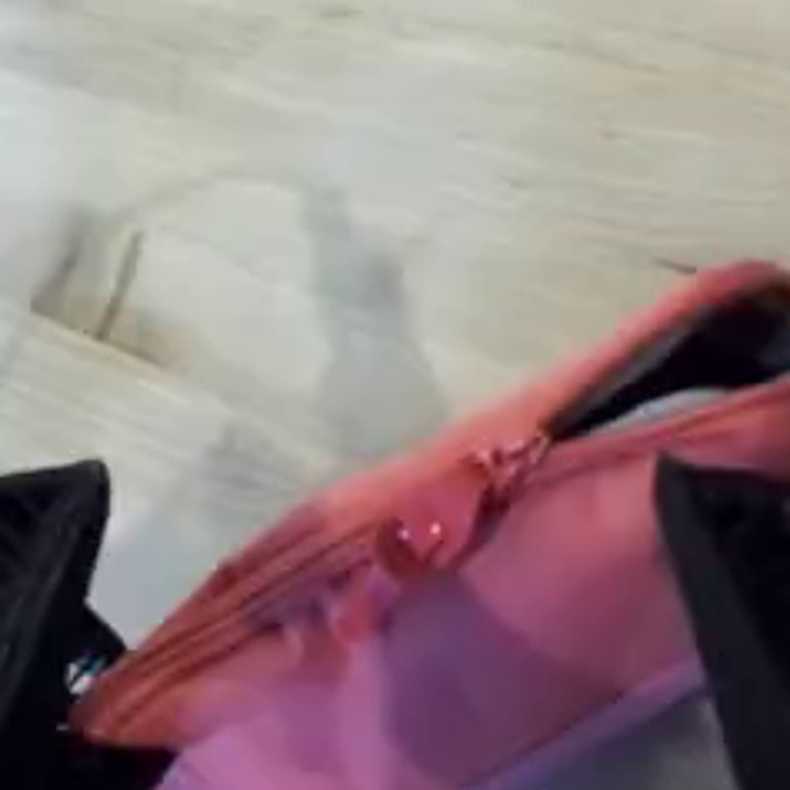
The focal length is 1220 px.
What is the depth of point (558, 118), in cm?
39.1
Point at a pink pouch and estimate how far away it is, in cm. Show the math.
Position in the image: (435, 635)
Edges: (415, 450), (587, 748)
Apparent span = sqrt((587 - 415)^2 + (748 - 450)^2) = 344 px
Real span: about 8.2 cm
Distance = focal length * real span / apparent span = 1220 * 8.2 / 344 = 29.1 cm
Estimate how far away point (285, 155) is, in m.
0.44
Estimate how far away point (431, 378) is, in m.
0.39
